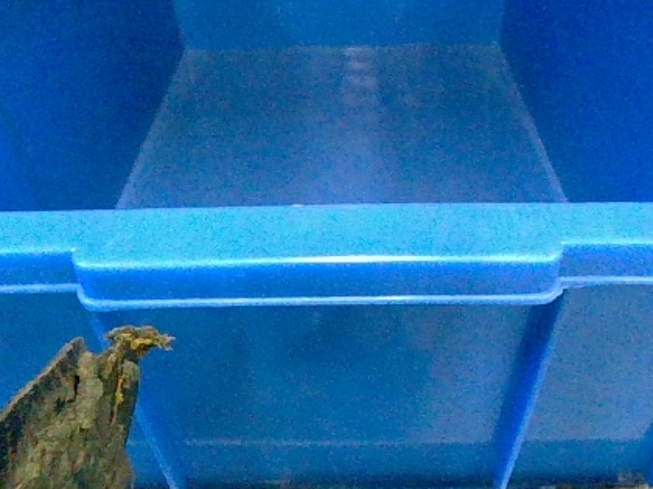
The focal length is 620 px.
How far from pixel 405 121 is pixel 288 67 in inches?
5.57

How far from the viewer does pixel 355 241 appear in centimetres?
14.8

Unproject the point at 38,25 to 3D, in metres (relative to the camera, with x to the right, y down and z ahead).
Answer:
(-0.149, -0.114, 0.321)

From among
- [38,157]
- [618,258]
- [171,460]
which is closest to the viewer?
[618,258]

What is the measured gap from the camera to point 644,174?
0.941ft

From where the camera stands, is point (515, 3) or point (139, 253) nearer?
point (139, 253)

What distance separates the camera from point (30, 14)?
0.31 m

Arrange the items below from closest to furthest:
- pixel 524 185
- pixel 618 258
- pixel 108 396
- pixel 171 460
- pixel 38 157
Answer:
pixel 108 396 < pixel 618 258 < pixel 171 460 < pixel 38 157 < pixel 524 185

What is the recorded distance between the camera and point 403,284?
148 millimetres

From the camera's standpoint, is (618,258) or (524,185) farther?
(524,185)

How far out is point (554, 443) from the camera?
0.23 m

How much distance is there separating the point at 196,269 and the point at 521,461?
0.556 feet

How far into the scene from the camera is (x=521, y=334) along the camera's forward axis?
18.0 cm

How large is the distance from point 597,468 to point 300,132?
33.8 centimetres

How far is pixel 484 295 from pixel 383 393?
0.08m

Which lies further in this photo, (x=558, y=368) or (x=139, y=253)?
(x=558, y=368)

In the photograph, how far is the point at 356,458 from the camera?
0.25 meters

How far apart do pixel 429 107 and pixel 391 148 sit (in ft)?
0.22

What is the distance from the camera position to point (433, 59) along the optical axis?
577mm

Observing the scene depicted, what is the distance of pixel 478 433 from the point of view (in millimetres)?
232

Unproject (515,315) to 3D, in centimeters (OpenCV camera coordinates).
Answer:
(5.3, 2.0, 17.3)

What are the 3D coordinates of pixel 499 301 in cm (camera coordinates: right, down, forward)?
(4.3, 1.4, 15.2)

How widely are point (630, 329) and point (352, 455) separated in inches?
4.79
